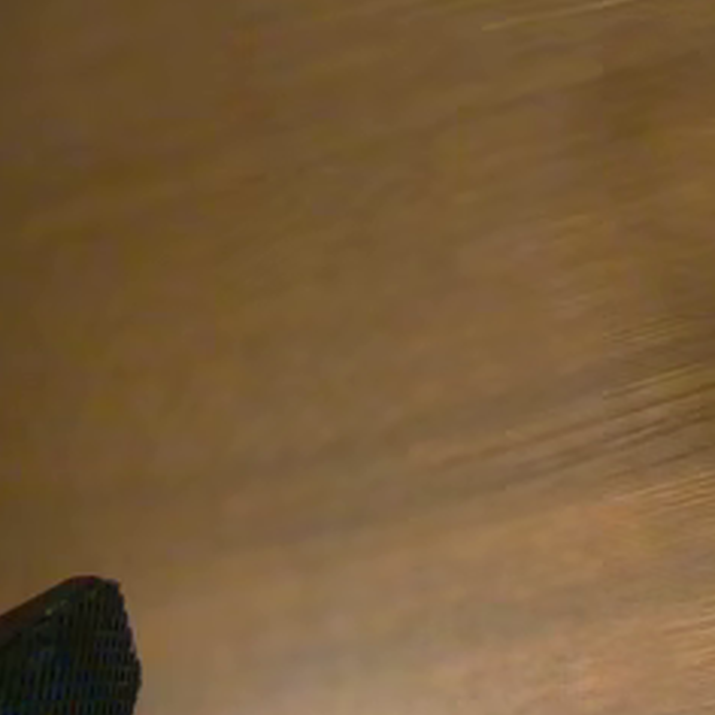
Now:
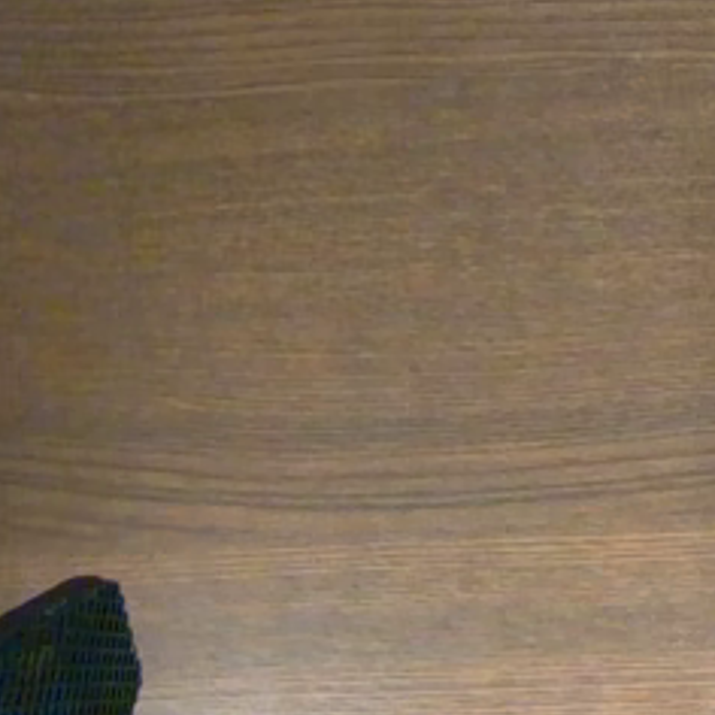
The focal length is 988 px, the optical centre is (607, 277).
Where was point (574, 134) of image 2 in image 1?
[431, 124]
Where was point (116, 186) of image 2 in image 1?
[0, 273]
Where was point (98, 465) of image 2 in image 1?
[44, 547]
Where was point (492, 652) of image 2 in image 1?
[458, 650]
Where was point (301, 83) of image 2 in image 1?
[154, 132]
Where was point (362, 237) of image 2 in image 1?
[246, 272]
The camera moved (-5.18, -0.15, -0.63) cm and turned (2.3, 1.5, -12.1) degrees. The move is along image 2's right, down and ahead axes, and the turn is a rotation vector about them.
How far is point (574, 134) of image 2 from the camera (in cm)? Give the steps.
Match in image 1: (431, 124)
Lens distortion: small
Corrected for the turn = (431, 124) rotated by (-2.3, -1.5, 12.1) degrees = (437, 127)
Disparity in x = 437 − 574 = -137 px
Pixels from centre = 437 − 607 = -170 px
Depth = (focal length × move right − pixels from centre × move ahead) ÷ disparity = (988 × (-5.18) − (-170) × (-0.63)) ÷ (-137) = (-5117.84 − 107.1) ÷ (-137) = -5224.94 ÷ (-137) = 38.1 cm
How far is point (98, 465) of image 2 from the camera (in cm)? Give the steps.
Match in image 1: (44, 547)
Lens distortion: too large to triangulate
Depth ≈ 37.4 cm
